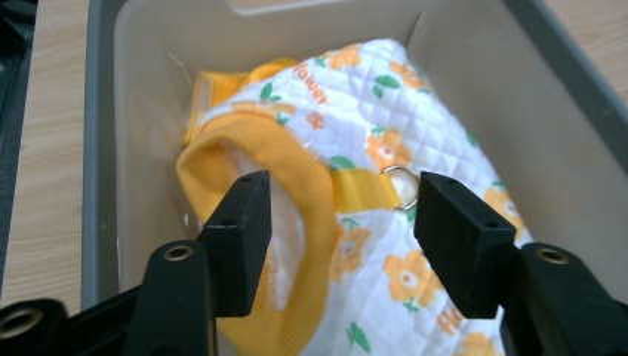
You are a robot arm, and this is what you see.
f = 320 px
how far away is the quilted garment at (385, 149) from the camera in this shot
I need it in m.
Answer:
0.183 metres.
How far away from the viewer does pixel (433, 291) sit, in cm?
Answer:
15.1 centimetres.
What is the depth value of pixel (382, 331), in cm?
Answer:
14.1 centimetres.
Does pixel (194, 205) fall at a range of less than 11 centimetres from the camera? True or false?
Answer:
False.
